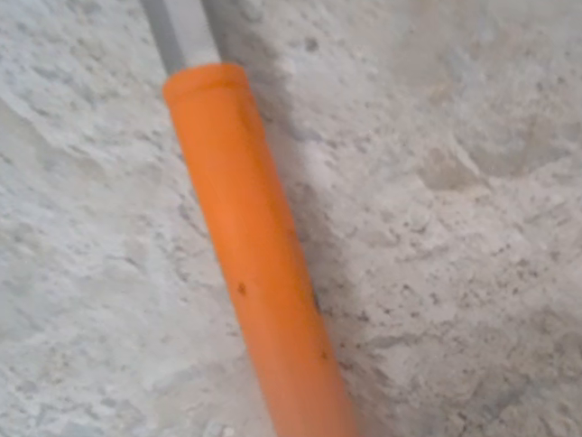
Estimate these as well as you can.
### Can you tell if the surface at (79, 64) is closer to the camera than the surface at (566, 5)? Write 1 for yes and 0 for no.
0

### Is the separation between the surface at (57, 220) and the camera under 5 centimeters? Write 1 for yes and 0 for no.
0

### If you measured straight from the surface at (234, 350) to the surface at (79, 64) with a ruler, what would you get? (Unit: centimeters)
around 4.7 centimeters

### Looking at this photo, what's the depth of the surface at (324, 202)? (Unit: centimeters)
around 9.8 centimeters

